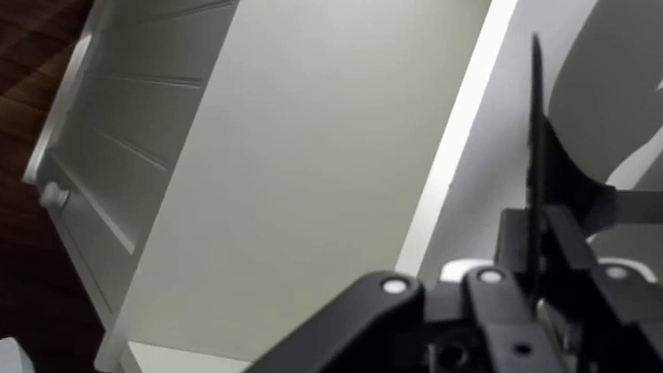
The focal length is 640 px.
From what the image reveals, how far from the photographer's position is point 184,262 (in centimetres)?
44.4

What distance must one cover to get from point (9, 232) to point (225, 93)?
3.058ft

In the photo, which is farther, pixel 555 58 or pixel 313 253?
pixel 313 253

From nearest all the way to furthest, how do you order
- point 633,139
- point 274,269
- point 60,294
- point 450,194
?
point 450,194
point 633,139
point 274,269
point 60,294

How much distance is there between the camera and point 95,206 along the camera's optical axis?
65.6 cm

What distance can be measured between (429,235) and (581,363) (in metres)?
0.09

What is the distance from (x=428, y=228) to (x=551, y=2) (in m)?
0.09

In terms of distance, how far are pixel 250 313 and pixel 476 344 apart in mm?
366

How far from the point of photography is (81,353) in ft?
4.30

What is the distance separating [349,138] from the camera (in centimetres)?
48.8

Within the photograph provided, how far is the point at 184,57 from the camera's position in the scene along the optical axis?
57.5cm

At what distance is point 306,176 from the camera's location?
1.561 ft

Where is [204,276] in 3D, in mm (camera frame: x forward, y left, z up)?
(451, 85, -61)

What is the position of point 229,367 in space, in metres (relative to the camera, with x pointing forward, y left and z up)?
(0.451, 0.068, -0.123)

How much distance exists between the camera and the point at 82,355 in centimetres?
131.2

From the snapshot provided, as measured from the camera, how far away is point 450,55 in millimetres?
524

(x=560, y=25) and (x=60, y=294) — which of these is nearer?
(x=560, y=25)

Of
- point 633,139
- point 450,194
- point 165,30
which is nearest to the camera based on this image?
point 450,194

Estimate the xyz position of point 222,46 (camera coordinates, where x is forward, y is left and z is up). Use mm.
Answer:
(435, 70, 92)

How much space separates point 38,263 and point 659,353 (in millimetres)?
1298

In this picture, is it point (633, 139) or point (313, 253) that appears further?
point (313, 253)

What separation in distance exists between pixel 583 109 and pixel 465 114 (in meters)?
0.06

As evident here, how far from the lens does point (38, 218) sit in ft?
4.05
